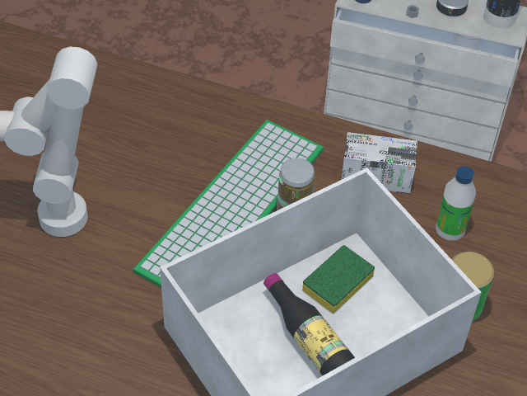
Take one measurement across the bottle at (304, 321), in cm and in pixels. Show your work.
Real size ≈ 5.8 cm
Edge pixels: (290, 333), (318, 311)
Apparent size = √((318 − 290)² + (333 − 311)²) = 36 px
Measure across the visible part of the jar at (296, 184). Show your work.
Real size ≈ 6.2 cm
Edge pixels: (278, 183), (313, 185)
Apparent size = √((313 − 278)² + (185 − 183)²) = 35 px
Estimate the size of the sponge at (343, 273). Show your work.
Real size ≈ 11.4 cm
Edge pixels: (315, 300), (361, 257)
Apparent size = √((361 − 315)² + (300 − 257)²) = 63 px
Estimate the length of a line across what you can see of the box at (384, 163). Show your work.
Real size ≈ 12.7 cm
Edge pixels: (344, 158), (414, 167)
Apparent size = √((414 − 344)² + (167 − 158)²) = 71 px
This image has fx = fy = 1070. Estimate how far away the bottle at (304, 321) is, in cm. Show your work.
Depth = focal length × real size / apparent size = 1070 × 5.8 / 36 = 172.4 cm
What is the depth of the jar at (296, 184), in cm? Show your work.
Depth = focal length × real size / apparent size = 1070 × 6.2 / 35 = 189.5 cm
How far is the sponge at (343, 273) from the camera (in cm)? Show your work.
Depth = focal length × real size / apparent size = 1070 × 11.4 / 63 = 193.6 cm
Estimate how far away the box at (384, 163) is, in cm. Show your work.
Depth = focal length × real size / apparent size = 1070 × 12.7 / 71 = 191.4 cm
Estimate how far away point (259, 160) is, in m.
2.016
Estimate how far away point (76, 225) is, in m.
1.894
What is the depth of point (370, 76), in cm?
310.2
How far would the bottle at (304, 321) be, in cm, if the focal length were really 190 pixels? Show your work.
Depth = focal length × real size / apparent size = 190 × 5.8 / 36 = 30.6 cm
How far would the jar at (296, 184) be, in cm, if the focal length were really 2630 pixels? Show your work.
Depth = focal length × real size / apparent size = 2630 × 6.2 / 35 = 465.9 cm
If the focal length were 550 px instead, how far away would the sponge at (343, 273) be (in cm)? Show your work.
Depth = focal length × real size / apparent size = 550 × 11.4 / 63 = 99.5 cm
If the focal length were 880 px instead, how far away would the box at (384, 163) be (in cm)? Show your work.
Depth = focal length × real size / apparent size = 880 × 12.7 / 71 = 157.4 cm
